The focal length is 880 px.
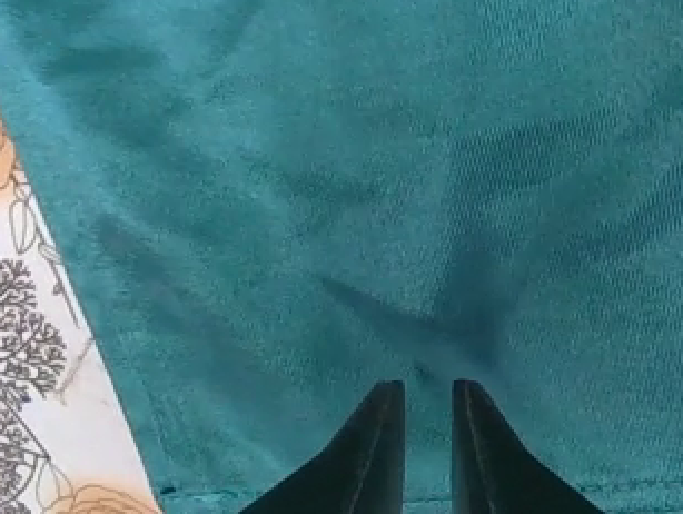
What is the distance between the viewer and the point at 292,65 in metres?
0.144

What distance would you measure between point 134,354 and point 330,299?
48mm

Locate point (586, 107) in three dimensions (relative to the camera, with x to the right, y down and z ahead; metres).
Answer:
(0.037, -0.022, 0.129)

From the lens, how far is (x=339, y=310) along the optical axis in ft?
0.525

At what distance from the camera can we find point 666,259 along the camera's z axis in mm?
133

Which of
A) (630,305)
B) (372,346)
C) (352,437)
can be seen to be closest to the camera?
(352,437)

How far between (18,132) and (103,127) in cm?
1.9

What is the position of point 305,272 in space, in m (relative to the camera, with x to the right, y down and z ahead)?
(-0.006, 0.003, 0.159)

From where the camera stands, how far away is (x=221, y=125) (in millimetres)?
153

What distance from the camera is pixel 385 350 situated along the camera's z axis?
0.525 ft

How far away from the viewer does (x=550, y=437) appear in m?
0.154

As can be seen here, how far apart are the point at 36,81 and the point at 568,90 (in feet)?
0.308

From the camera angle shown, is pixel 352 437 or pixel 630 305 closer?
pixel 352 437

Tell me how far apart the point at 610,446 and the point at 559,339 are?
0.023 meters

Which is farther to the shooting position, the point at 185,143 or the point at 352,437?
the point at 185,143

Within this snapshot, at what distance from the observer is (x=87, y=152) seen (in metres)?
0.164

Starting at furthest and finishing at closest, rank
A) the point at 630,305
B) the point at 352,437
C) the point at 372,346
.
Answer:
the point at 372,346
the point at 630,305
the point at 352,437

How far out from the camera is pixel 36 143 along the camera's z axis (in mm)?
168

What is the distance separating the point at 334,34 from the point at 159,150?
0.131 feet

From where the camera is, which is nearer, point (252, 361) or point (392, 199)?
point (392, 199)

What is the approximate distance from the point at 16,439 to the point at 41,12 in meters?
0.103

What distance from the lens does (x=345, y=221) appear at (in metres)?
0.152

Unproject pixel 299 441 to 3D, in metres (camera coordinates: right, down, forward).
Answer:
(-0.008, 0.037, 0.176)
